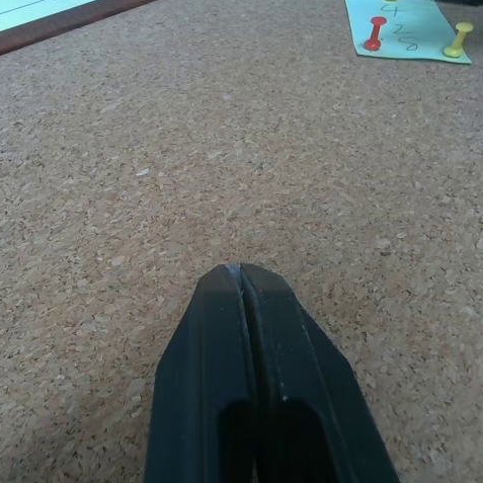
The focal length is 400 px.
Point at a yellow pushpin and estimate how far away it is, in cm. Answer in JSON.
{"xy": [454, 52], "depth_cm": 17.8}
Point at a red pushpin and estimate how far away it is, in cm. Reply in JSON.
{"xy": [373, 43], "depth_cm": 18.0}
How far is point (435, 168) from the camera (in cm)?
13.5
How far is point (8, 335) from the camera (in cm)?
9.8
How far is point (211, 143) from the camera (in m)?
0.141
